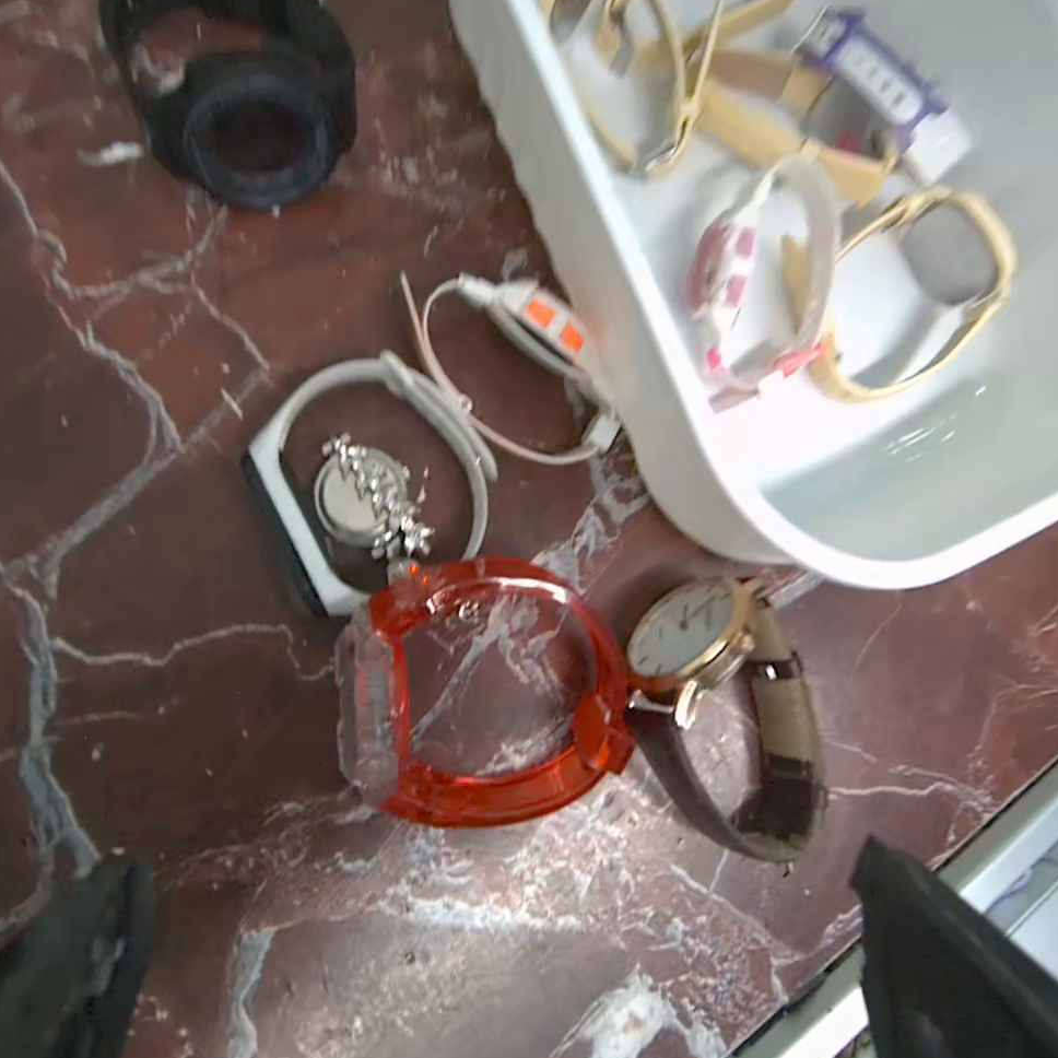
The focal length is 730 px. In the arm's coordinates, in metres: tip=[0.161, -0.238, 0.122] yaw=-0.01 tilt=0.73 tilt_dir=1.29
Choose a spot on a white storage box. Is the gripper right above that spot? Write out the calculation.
White storage box: pixel (892, 491)
Spot straight below the gripper: (415, 770)
Error right in the image ≈ 0.145 m
Error up in the image ≈ 0.071 m
Image right, in the arm's axes = (cos(yaw), sin(yaw)) = (cos(-0.01), sin(-0.01)) = (1.000, -0.010)
Image up, in the arm's axes = (-sin(yaw), cos(yaw)) = (0.010, 1.000)
Move = error right × image right + error up × image up = 0.145 × (1.000, -0.010) + 0.071 × (0.010, 1.000) = (0.146, 0.070) m
Goal = tip + move = (0.161, -0.238) + (0.146, 0.070) = (0.307, -0.168) m
Distance to move = √(0.146² + 0.070²) = 0.162 m
Lined up (within 0.02 m)? 0.162 ≥ 0.02, so no
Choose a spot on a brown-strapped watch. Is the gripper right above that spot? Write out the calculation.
Brown-strapped watch: pixel (703, 637)
Spot straight below the gripper: (415, 770)
Error right in the image ≈ 0.074 m
Error up in the image ≈ 0.030 m
Image right, in the arm's axes = (cos(yaw), sin(yaw)) = (cos(-0.01), sin(-0.01)) = (1.000, -0.010)
Image up, in the arm's axes = (-sin(yaw), cos(yaw)) = (0.010, 1.000)
Move = error right × image right + error up × image up = 0.074 × (1.000, -0.010) + 0.030 × (0.010, 1.000) = (0.074, 0.029) m
Goal = tip + move = (0.161, -0.238) + (0.074, 0.029) = (0.235, -0.209) m
Distance to move = √(0.074² + 0.029²) = 0.079 m
Lined up (within 0.02 m)? 0.079 ≥ 0.02, so no
